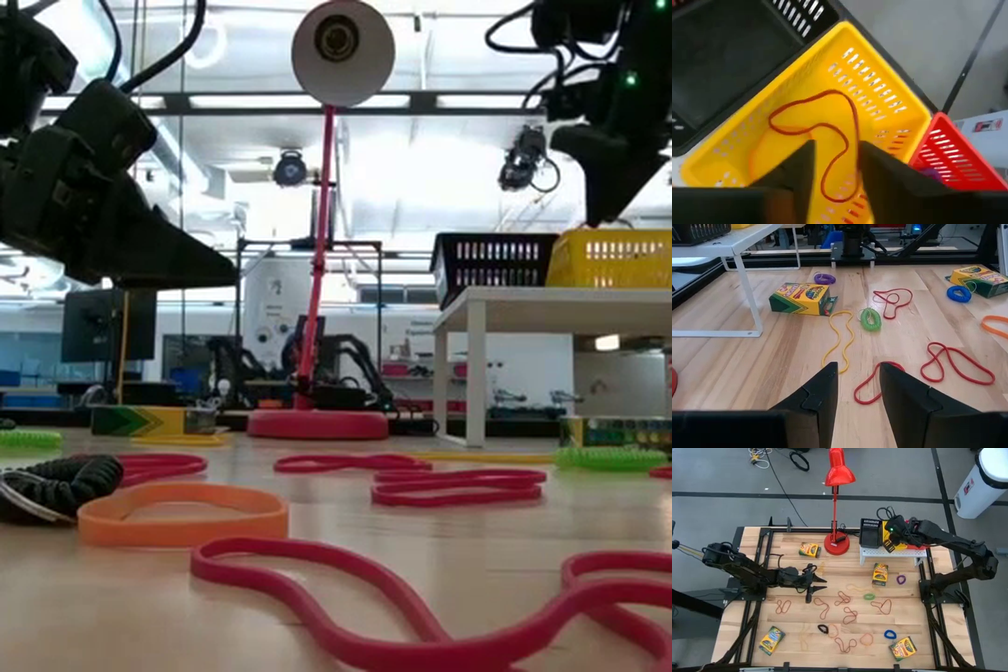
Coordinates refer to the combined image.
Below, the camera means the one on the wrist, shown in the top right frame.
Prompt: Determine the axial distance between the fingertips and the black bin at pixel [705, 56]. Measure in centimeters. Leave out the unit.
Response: 7.6

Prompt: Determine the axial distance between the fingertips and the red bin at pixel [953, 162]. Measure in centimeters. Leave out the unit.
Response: 8.1

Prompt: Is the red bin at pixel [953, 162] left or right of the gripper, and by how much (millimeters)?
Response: 126 right

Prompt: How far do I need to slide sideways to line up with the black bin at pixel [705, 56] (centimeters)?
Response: 10.7 left

